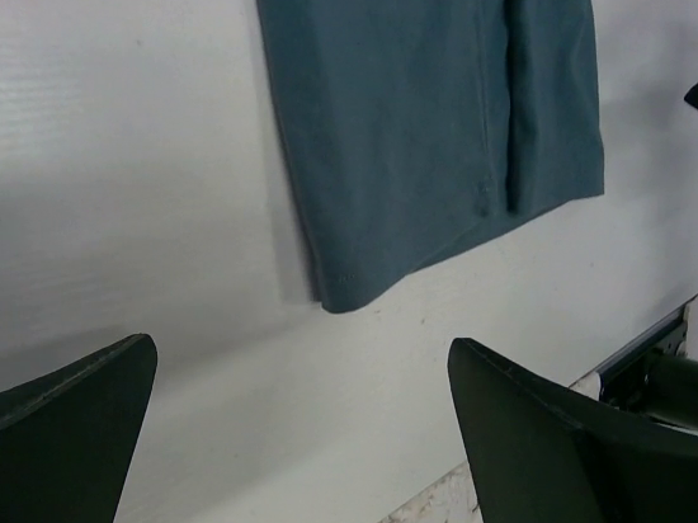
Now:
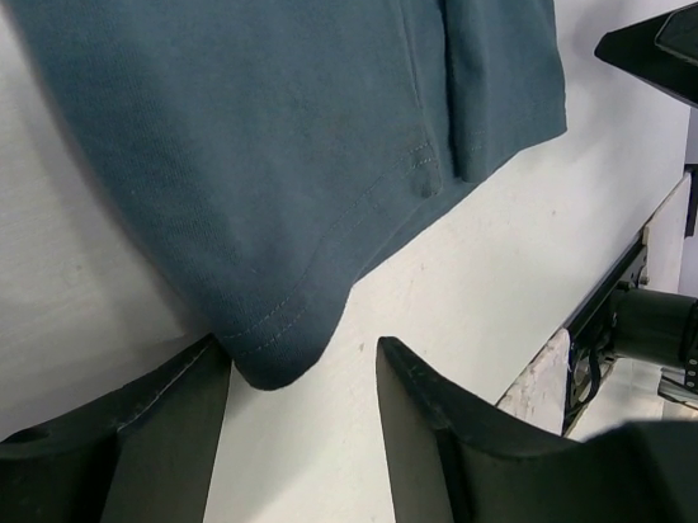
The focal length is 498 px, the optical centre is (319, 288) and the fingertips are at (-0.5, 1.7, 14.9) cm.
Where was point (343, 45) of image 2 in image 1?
[439, 101]
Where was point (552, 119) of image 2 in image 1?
[592, 183]
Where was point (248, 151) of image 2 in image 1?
[374, 155]
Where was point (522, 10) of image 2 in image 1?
[571, 94]
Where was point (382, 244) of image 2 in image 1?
[448, 242]
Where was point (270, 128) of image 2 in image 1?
[389, 145]
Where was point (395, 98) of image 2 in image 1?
[469, 142]
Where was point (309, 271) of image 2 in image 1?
[396, 242]
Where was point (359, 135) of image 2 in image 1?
[443, 162]
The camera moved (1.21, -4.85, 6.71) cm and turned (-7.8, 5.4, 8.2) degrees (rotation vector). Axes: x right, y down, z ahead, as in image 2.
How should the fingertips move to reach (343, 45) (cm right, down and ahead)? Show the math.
Same point in image 1: (439, 101)
Lens distortion: small
Corrected for the turn = (439, 101) rotated by (7.8, -5.4, -8.2) degrees = (363, 10)
Shift in y = 10 - 45 = -35 px
Pixels from centre = 10 - 288 = -278 px
Depth = (focal length * move down - pixels from centre * move ahead) / shift = (498 * (-4.85) - (-278) * 6.71) / (-35) = (-2415.3 - (-1865.38)) / (-35) = -549.92 / (-35) = 15.7 cm
Right of the camera = (x - centre x) * depth / focal length = (343 - 319) * 15.7 / 498 = 0.8 cm
Down from the camera = (y - centre y) * depth / focal length = (45 - 288) * 15.7 / 498 = -7.7 cm
From the fingertips = (right, down, depth) - fingertips = (0.8, -7.7, 15.7) - (-0.5, 1.7, 14.9) = (1.3, -9.4, 0.8) cm
Would closing now pinch that exact spot? no
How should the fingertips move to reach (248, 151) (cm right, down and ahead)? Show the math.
Same point in image 1: (374, 155)
Lens distortion: small
Corrected for the turn = (374, 155) rotated by (7.8, -5.4, -8.2) degrees = (303, 77)
Shift in y = 77 - 151 = -74 px
Pixels from centre = 77 - 288 = -211 px
Depth = (focal length * move down - pixels from centre * move ahead) / shift = (498 * (-4.85) - (-211) * 6.71) / (-74) = (-2415.3 - (-1415.81)) / (-74) = -999.49 / (-74) = 13.5 cm
Right of the camera = (x - centre x) * depth / focal length = (248 - 319) * 13.5 / 498 = -1.9 cm
Down from the camera = (y - centre y) * depth / focal length = (151 - 288) * 13.5 / 498 = -3.7 cm
From the fingertips = (right, down, depth) - fingertips = (-1.9, -3.7, 13.5) - (-0.5, 1.7, 14.9) = (-1.4, -5.4, -1.4) cm
Would closing now pinch that exact spot? no
